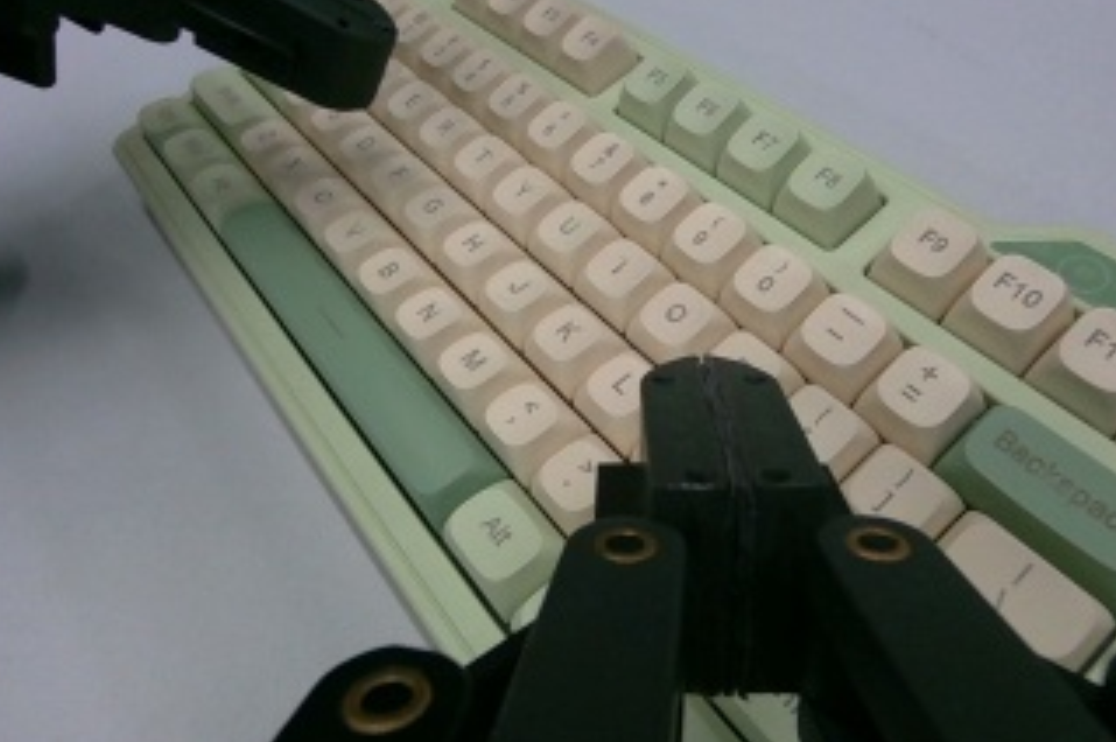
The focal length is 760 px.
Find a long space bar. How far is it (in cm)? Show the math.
Location: (439, 460)
Endpoints: (324, 380), (385, 332)
Span in the image = √((385 − 324)² + (380 − 332)²) = 78 px
Physical span ≈ 1.7 cm
Depth = focal length × physical span ÷ span in the image = 760 × 1.7 ÷ 78 = 16.6 cm
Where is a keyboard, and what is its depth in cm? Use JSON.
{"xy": [571, 222], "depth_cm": 17.9}
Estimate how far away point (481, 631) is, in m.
0.13
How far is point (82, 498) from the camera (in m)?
0.19
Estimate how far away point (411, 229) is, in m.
0.19
